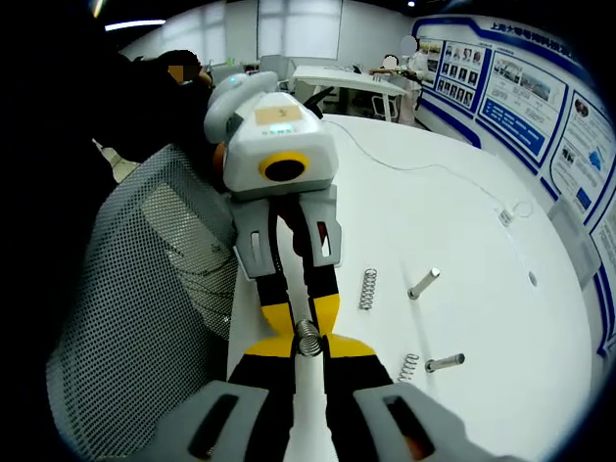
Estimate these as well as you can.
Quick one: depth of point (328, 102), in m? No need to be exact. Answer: 3.16 m
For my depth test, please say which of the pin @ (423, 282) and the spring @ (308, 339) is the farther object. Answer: The pin
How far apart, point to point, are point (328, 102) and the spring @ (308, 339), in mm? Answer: 3868 mm
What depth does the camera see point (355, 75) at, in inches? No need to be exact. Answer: 76 in
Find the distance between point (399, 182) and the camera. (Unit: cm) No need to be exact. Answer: 40 cm
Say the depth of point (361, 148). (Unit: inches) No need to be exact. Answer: 19 in
